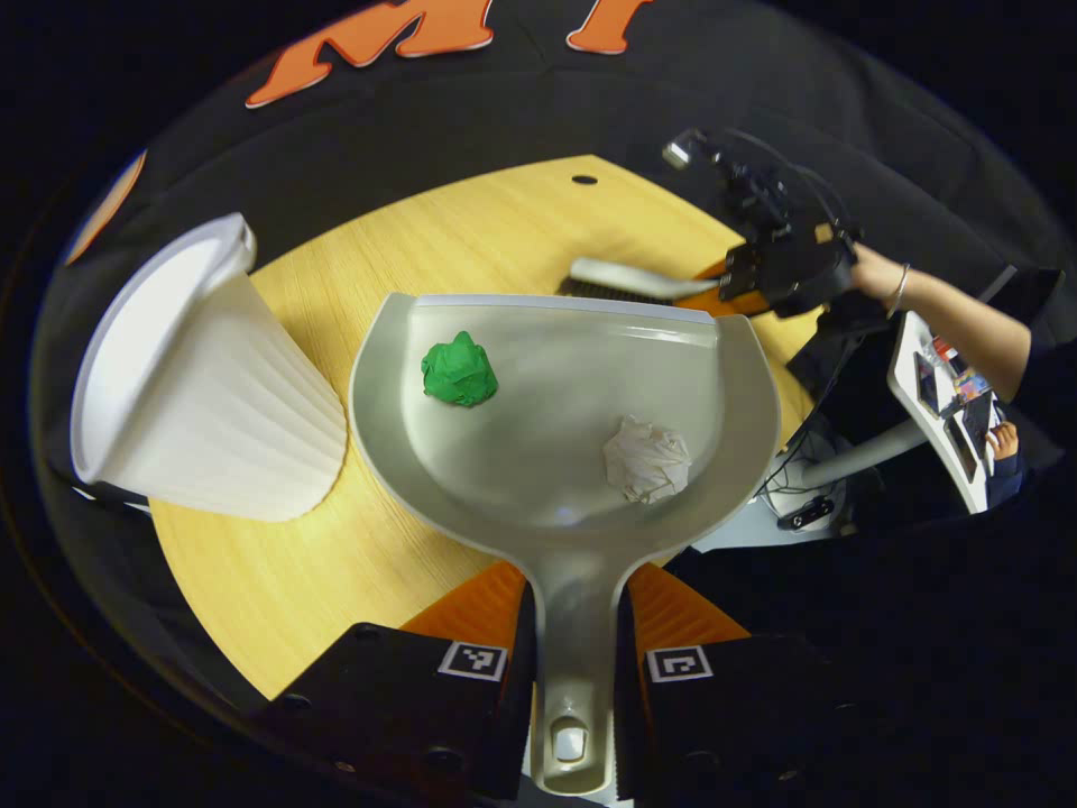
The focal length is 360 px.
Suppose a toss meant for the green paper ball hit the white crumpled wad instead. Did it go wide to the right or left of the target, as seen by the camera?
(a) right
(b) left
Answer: (a)
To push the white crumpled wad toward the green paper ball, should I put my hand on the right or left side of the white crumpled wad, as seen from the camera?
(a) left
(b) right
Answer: (b)
